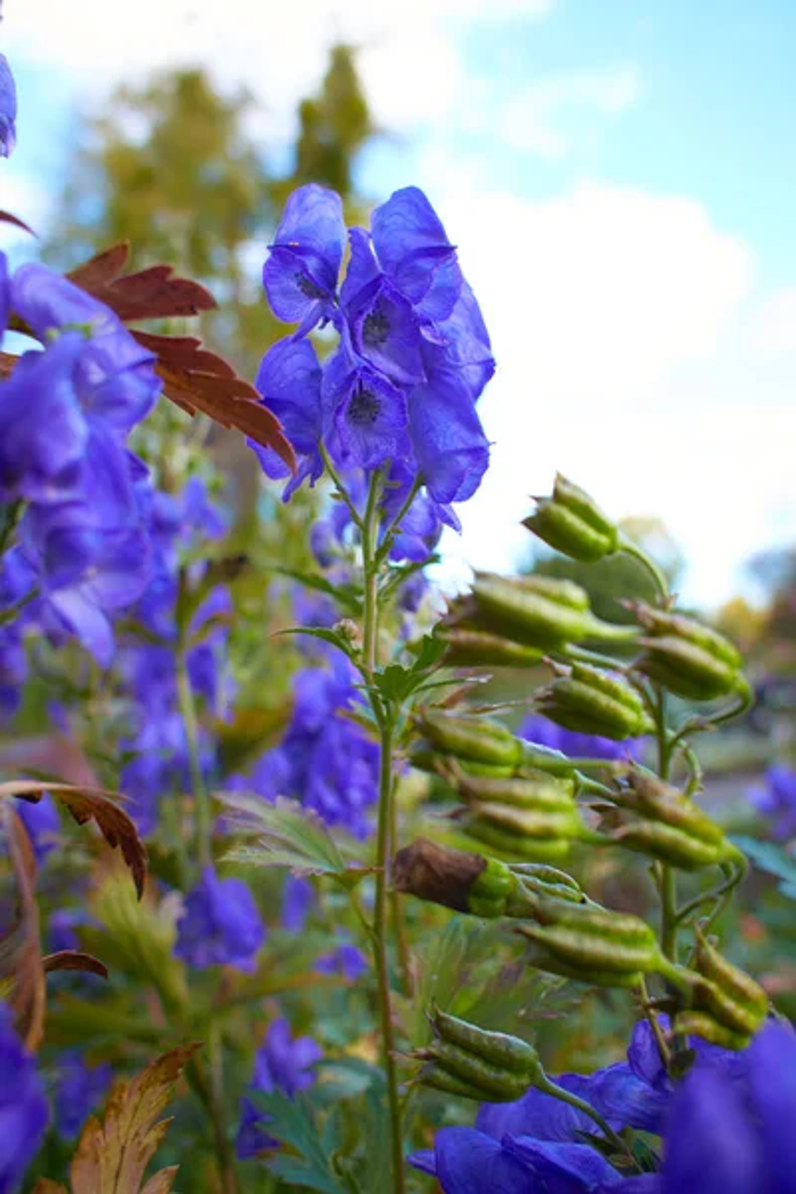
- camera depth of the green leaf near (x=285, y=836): 11.2 in
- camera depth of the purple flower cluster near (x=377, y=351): 10.6 in
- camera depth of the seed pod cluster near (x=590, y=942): 8.3 in
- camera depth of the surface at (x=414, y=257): 10.4 in
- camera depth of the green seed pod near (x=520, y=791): 8.4 in
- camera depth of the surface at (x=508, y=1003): 11.4 in
